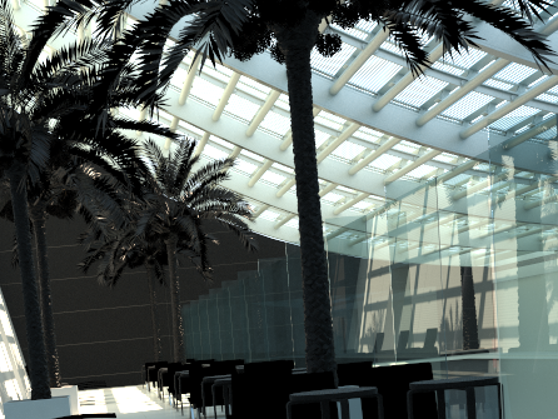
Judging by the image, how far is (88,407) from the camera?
2631cm

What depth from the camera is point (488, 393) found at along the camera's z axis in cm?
1002

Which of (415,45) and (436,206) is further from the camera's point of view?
(415,45)

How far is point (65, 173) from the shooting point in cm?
2131

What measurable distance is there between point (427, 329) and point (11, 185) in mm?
8120

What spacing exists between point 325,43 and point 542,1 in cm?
214

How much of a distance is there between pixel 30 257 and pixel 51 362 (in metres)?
5.96

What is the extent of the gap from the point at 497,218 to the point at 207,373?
961 centimetres

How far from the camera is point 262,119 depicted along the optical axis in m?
27.8

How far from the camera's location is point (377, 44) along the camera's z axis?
804 inches

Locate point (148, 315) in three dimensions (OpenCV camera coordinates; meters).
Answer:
(-4.87, 3.86, 41.38)

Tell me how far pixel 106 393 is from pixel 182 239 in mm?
6938

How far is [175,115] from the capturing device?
2963cm

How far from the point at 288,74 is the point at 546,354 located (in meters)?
4.66

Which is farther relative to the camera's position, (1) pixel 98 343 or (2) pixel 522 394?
(1) pixel 98 343

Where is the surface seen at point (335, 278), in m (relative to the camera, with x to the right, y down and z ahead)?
(0.71, 0.85, 14.00)

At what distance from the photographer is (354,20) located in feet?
38.1

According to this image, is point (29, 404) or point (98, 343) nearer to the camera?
point (29, 404)

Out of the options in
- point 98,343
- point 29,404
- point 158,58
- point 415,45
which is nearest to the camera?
point 158,58

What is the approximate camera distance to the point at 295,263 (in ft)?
55.2

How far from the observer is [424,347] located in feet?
36.6

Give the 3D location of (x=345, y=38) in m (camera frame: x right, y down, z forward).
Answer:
(1.13, -2.92, 21.10)

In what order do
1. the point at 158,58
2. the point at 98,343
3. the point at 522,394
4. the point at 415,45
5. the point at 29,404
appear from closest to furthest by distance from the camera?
the point at 522,394 → the point at 158,58 → the point at 415,45 → the point at 29,404 → the point at 98,343
